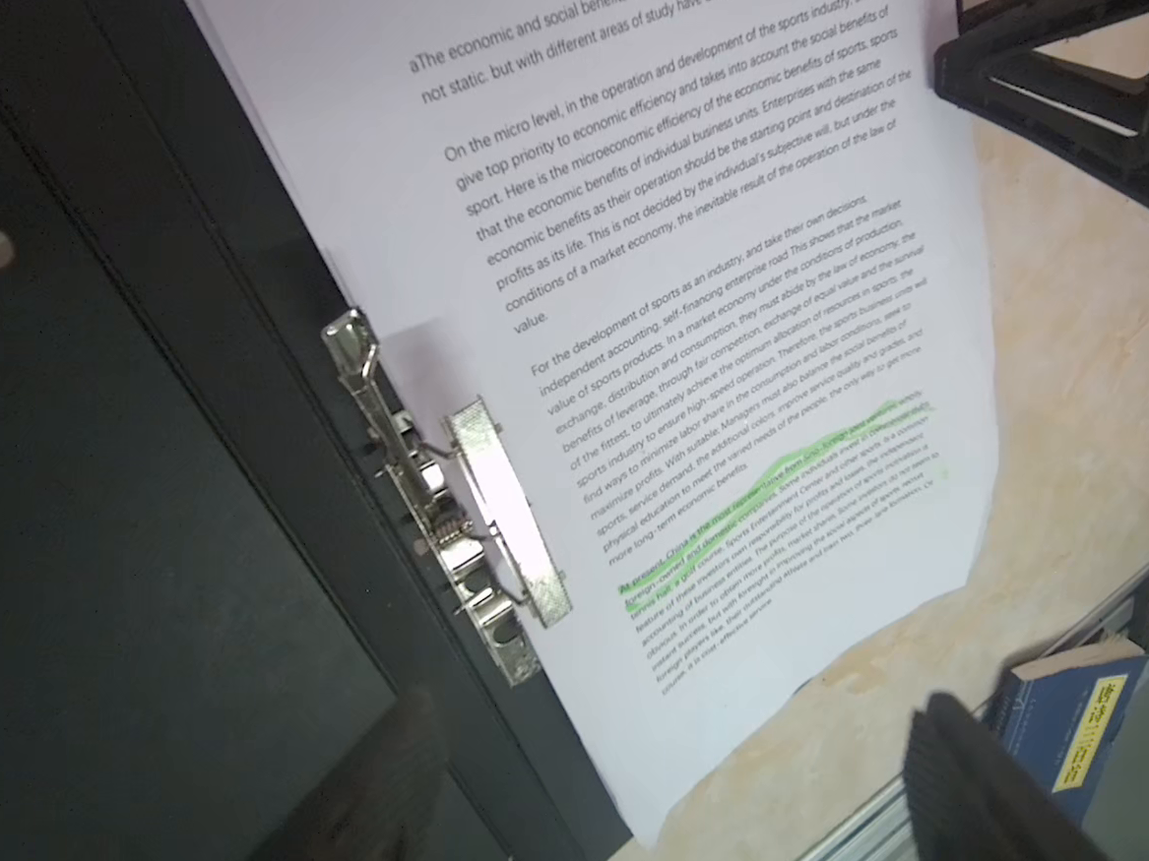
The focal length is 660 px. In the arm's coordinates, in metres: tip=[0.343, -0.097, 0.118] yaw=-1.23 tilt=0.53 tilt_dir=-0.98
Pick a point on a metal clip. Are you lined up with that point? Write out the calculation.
Metal clip: pixel (451, 540)
Spot straight below the gripper: (485, 455)
Gap right in the image ≈ -0.008 m
Gap up in the image ≈ -0.030 m
Image right, in the arm's axes = (cos(yaw), sin(yaw)) = (cos(-1.23), sin(-1.23)) = (0.334, -0.942)
Image up, in the arm's axes = (-sin(yaw), cos(yaw)) = (0.942, 0.334)
Move = gap right × image right + gap up × image up = -0.008 × (0.334, -0.942) + (-0.030) × (0.942, 0.334) = (-0.031, -0.002) m
New position = tip + move = (0.343, -0.097) + (-0.031, -0.002) = (0.312, -0.099) m
Distance to move = √((-0.031)² + (-0.002)²) = 0.031 m
Lined up (within 0.02 m)? 0.031 ≥ 0.02, so no
